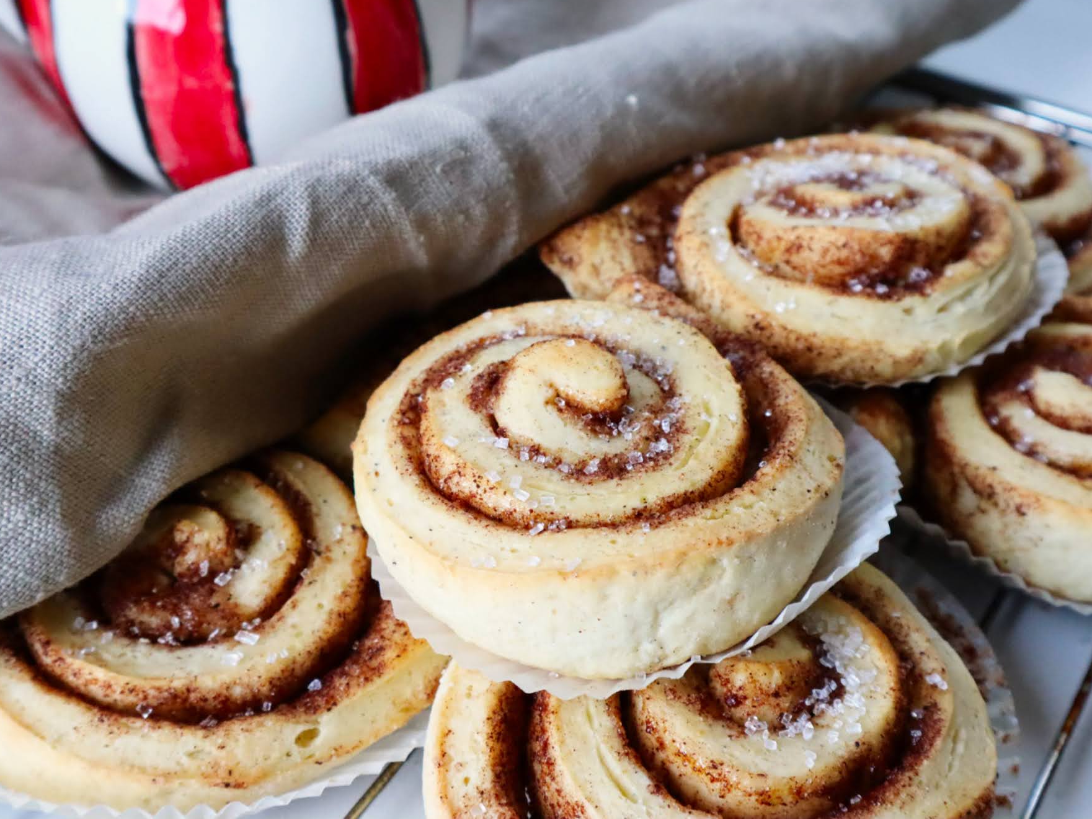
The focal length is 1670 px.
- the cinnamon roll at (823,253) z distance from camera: 0.30 m
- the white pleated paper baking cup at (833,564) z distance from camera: 0.27 m
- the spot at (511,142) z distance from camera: 0.31 m
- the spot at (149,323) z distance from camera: 0.27 m
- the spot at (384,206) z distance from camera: 0.29 m
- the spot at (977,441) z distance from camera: 0.30 m
